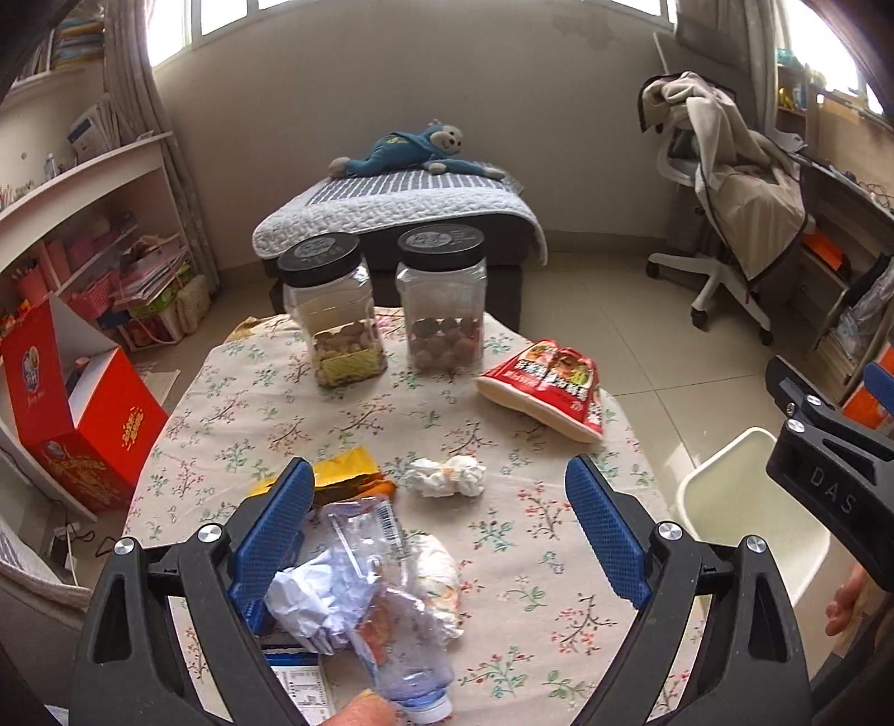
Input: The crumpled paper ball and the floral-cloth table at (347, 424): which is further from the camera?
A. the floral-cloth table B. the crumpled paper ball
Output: A.
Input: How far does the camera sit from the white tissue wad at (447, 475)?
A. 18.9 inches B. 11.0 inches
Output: B.
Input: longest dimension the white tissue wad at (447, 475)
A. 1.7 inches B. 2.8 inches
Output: B.
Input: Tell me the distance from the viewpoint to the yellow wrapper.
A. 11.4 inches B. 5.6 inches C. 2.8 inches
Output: A.
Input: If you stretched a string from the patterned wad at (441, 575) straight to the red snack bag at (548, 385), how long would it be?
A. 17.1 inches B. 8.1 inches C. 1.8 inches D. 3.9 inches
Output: B.
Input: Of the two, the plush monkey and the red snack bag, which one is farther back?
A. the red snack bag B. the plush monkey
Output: B.
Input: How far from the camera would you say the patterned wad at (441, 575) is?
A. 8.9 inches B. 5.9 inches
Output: A.
